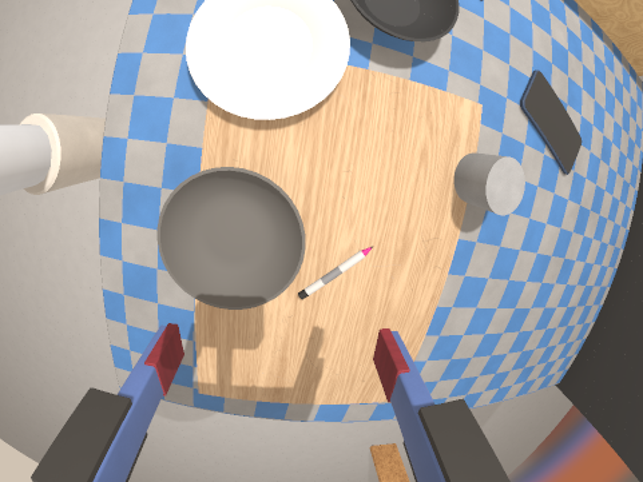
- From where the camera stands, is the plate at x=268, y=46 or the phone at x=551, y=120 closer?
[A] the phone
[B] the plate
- [B] the plate
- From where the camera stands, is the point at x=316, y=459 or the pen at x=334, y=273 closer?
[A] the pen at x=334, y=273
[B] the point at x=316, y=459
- [A] the pen at x=334, y=273
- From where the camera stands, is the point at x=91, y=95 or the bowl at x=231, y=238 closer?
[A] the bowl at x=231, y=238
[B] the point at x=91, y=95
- [A] the bowl at x=231, y=238
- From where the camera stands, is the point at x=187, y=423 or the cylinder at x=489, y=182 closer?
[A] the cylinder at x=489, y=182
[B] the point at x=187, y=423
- [A] the cylinder at x=489, y=182
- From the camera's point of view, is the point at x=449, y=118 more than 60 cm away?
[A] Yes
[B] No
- [B] No
